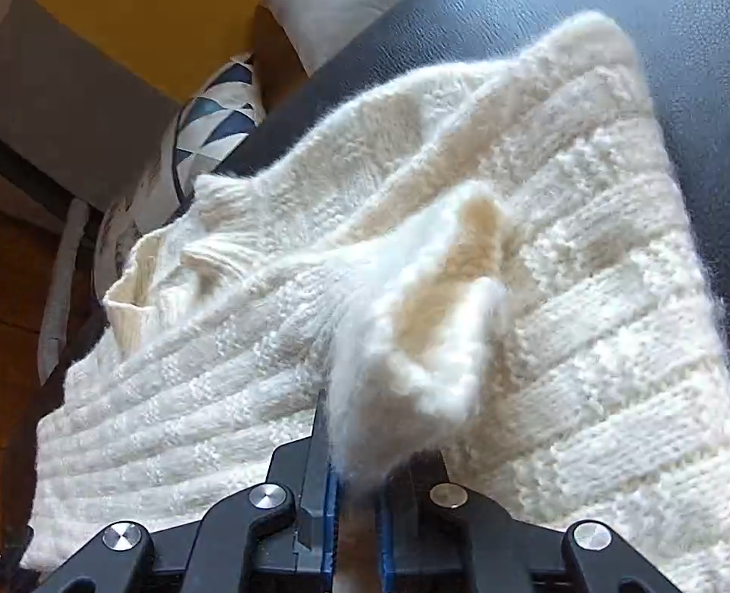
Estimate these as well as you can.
Estimate the camera's range to pixel (575, 257). Answer: Around 4.3 inches
Need the closer of pixel (73, 539) and pixel (644, 380) to the camera. Answer: Pixel (644, 380)
Compute the depth of pixel (462, 148) in camera coordinates. Answer: Around 5.4 inches
Give me the range from the camera to pixel (36, 3). Answer: Around 22.7 inches
From where this photo was taken, how far away is pixel (496, 260)? Answer: Around 4.5 inches
the camera and pixel (518, 103) more than 9 inches apart? Answer: No
